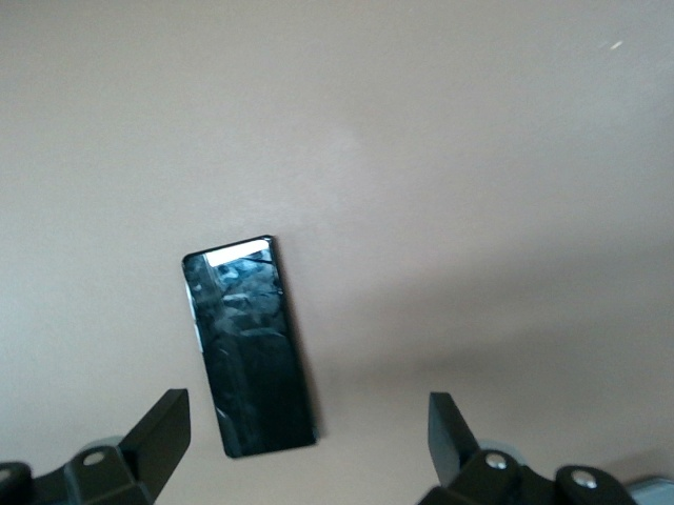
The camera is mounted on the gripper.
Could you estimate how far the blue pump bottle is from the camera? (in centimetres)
not visible
